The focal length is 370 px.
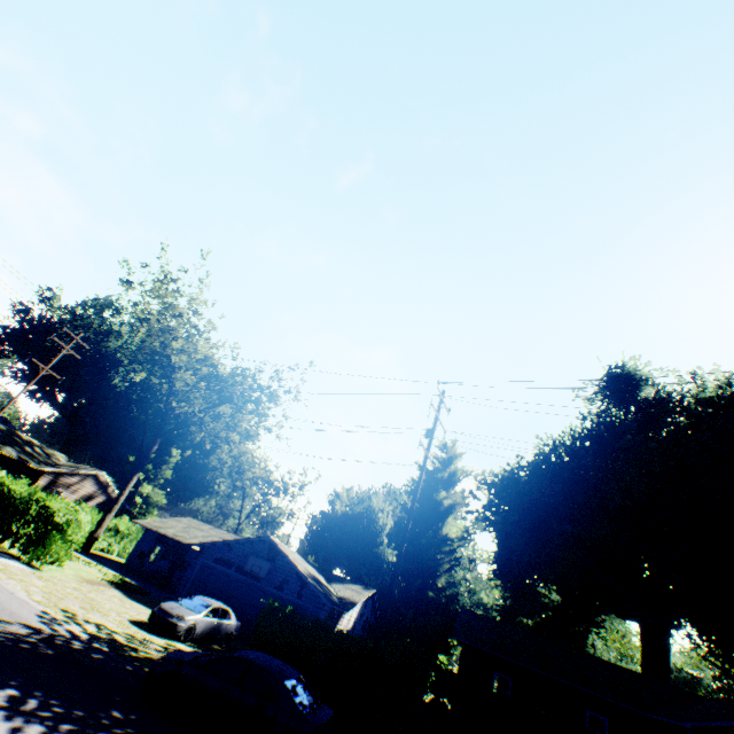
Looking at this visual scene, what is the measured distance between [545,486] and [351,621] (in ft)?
61.4

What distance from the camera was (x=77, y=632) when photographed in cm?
1162

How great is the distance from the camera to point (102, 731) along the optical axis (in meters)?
7.09

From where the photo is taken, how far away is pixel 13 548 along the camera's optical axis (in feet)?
66.7

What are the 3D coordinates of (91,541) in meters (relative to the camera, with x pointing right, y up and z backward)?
(-23.65, -15.00, -31.47)

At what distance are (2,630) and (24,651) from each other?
4.50ft

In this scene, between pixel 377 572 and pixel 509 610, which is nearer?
pixel 377 572

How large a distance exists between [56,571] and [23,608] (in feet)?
31.4

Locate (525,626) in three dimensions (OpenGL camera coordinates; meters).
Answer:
(24.87, -40.68, -57.47)

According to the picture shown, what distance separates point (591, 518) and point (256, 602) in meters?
25.3

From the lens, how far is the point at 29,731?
6.20m

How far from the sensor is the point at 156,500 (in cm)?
5781

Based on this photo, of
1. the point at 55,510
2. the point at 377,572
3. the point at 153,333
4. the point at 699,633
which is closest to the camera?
the point at 55,510

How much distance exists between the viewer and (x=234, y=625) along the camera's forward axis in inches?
734

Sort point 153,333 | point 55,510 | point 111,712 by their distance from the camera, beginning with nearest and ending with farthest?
point 111,712 < point 55,510 < point 153,333

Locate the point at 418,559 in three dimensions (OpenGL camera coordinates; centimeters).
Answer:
(523, -1969, -3762)

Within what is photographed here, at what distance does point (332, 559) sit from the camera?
65438mm

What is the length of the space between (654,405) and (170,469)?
6785 centimetres

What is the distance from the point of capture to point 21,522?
63.5 feet

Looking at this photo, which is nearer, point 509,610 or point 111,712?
point 111,712

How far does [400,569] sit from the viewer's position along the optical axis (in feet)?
125

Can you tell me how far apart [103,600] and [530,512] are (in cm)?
3013

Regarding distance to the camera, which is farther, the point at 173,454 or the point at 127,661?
the point at 173,454
